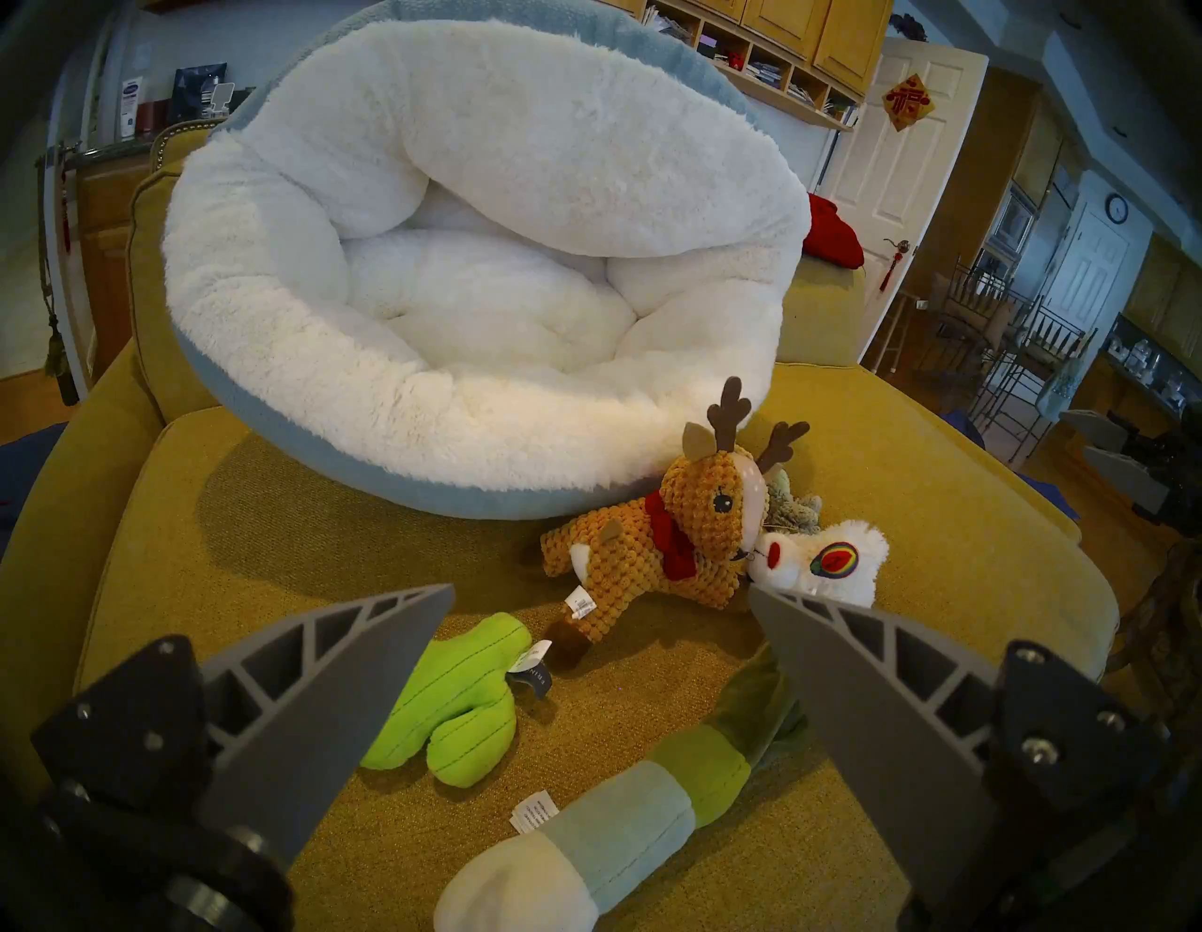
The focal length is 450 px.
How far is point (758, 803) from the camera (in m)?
0.22
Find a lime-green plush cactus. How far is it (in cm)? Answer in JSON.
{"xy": [457, 700], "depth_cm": 21.2}
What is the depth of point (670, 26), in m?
1.46
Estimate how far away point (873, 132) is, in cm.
209.9
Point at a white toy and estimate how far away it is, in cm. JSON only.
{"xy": [836, 561], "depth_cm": 26.6}
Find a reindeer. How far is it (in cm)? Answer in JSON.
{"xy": [682, 541], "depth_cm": 28.3}
